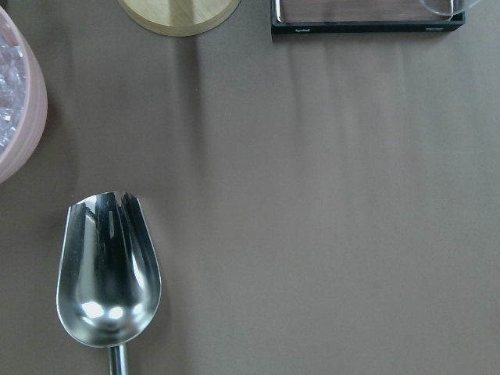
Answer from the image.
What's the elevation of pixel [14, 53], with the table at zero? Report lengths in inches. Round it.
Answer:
roughly 2 inches
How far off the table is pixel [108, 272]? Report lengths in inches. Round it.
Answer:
roughly 1 inch
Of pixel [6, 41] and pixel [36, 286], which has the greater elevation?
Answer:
pixel [6, 41]
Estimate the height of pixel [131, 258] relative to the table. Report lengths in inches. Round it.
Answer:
roughly 1 inch
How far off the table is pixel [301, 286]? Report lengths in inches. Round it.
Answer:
roughly 0 inches
